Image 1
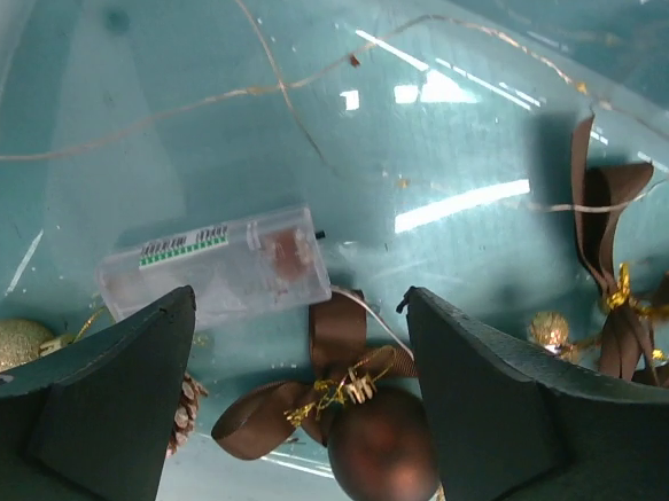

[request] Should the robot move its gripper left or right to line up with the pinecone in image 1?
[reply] left
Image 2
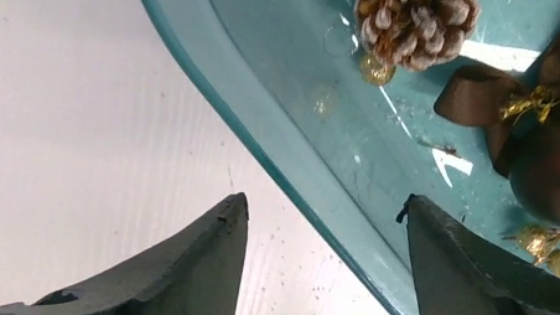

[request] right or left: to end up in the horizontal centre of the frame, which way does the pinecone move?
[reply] left
